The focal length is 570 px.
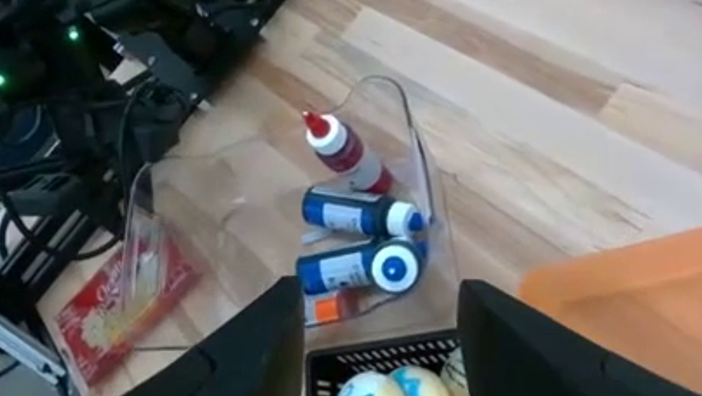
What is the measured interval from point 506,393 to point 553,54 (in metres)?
0.453

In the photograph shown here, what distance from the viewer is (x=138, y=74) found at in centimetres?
71.6

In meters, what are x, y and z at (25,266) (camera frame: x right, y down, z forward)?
(-0.390, 0.081, 0.658)

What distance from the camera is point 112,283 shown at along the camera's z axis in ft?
1.919

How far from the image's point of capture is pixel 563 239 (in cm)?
42.2

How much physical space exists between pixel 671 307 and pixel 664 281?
0.68 inches

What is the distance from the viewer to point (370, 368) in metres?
0.398

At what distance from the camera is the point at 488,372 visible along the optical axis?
8.9cm

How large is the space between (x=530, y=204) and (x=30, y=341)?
0.519m

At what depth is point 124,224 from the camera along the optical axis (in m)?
0.574

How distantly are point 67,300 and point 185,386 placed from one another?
2.110ft

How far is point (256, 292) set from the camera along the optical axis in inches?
20.46

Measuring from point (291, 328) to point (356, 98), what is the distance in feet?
1.595

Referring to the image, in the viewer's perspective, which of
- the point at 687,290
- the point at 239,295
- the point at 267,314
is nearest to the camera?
the point at 267,314

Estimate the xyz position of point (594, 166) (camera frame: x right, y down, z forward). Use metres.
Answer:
(0.183, -0.023, 0.433)

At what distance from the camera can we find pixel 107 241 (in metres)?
0.633

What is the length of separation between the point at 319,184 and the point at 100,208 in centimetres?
20.1

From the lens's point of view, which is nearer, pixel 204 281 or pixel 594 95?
pixel 594 95

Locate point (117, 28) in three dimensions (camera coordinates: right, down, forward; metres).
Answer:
(-0.221, -0.160, 0.528)

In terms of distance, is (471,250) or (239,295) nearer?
(471,250)

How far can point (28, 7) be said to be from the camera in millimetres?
408

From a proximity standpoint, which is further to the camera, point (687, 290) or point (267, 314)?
point (687, 290)

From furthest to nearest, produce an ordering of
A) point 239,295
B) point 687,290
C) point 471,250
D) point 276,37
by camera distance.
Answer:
point 276,37, point 239,295, point 471,250, point 687,290
